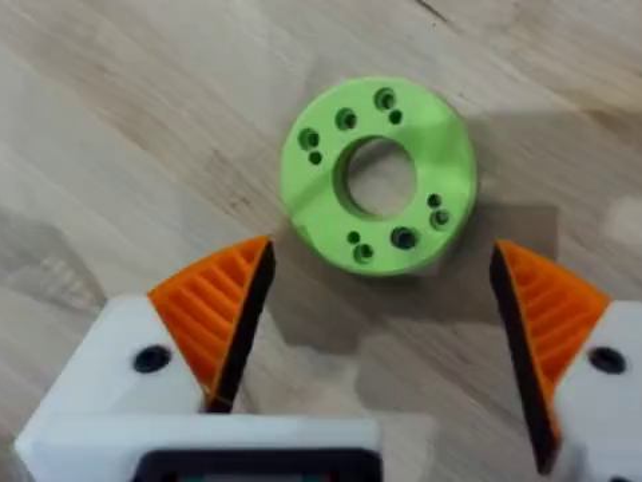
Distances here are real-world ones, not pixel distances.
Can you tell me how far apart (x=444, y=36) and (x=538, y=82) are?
46mm

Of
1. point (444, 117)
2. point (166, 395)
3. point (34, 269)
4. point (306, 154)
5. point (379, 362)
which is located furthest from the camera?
point (34, 269)

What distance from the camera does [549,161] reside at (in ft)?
0.685

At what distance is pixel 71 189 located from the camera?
279 mm

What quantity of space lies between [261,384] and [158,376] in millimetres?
134

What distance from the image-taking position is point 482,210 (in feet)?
0.722

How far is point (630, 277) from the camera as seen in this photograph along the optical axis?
20.7cm

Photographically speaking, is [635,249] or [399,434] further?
[399,434]

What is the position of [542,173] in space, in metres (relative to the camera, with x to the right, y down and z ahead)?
(0.099, -0.030, 0.210)

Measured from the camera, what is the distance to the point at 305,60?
23.2 cm

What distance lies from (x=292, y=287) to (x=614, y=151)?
0.163 metres

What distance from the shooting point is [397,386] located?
0.807 feet

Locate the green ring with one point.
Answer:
(377, 176)

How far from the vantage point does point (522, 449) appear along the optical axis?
23.3cm

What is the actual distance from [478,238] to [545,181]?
39 millimetres

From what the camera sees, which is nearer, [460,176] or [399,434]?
[460,176]

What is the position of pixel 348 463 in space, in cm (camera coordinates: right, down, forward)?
(0.6, 4.8, 10.7)

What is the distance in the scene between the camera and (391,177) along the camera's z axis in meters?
0.228
